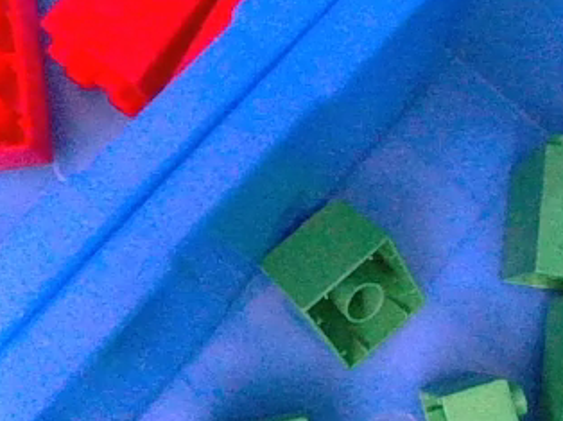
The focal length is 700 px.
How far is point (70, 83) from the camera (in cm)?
21.9
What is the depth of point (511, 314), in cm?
22.6
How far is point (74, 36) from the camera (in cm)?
19.2
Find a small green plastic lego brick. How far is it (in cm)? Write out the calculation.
Position in the image: (339, 269)
Edges: (303, 226), (393, 330)
Span in pixels = sqrt((393 - 303)^2 + (330 - 226)^2) = 138 px
True span: about 4.1 cm
Distance from the camera = focal length * true span / span in pixels = 700 * 4.1 / 138 = 20.8 cm
